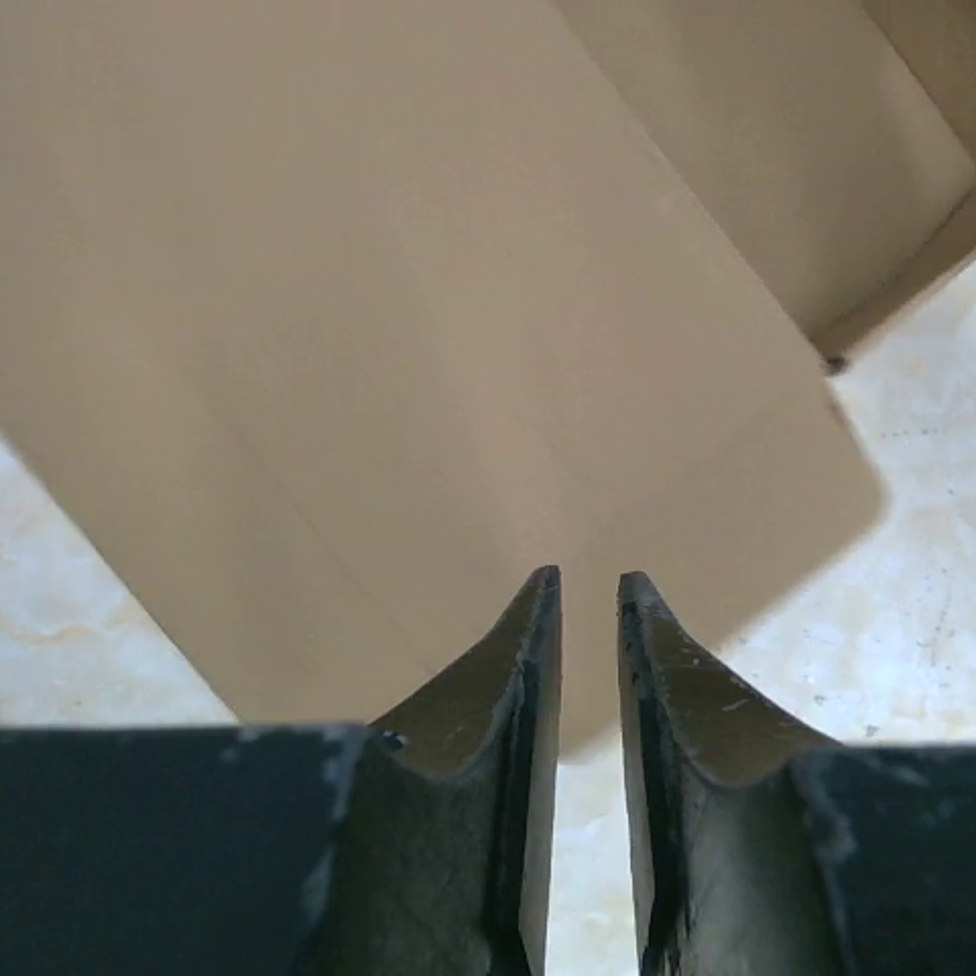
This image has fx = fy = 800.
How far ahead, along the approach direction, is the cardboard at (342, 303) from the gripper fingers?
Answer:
~6 in
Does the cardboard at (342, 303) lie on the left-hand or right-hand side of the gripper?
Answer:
Left
